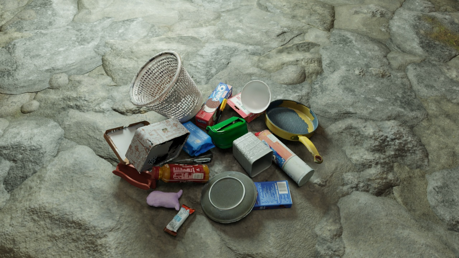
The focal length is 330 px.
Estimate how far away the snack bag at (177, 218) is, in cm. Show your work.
Edges: (189, 207), (168, 233)
Physical size across the line of sight ≈ 9.9 cm
Apparent size = √((189 − 168)² + (233 − 207)²) = 33 px
Distance = focal length × physical size ÷ apparent size = 330 × 9.9 ÷ 33 = 99.0 cm
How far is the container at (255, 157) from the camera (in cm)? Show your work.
Edges: (240, 136), (266, 169)
Physical size across the line of sight ≈ 13.9 cm
Apparent size = √((266 − 240)² + (169 − 136)²) = 42 px
Distance = focal length × physical size ÷ apparent size = 330 × 13.9 ÷ 42 = 109.2 cm
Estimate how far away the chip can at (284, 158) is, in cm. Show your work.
Edges: (258, 132), (308, 181)
Physical size across the line of sight ≈ 23.2 cm
Apparent size = √((308 − 258)² + (181 − 132)²) = 70 px
Distance = focal length × physical size ÷ apparent size = 330 × 23.2 ÷ 70 = 109.4 cm
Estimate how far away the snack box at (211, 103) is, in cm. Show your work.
Edges: (228, 84), (199, 127)
Physical size across the line of sight ≈ 19.7 cm
Apparent size = √((228 − 199)² + (127 − 84)²) = 52 px
Distance = focal length × physical size ÷ apparent size = 330 × 19.7 ÷ 52 = 125.0 cm
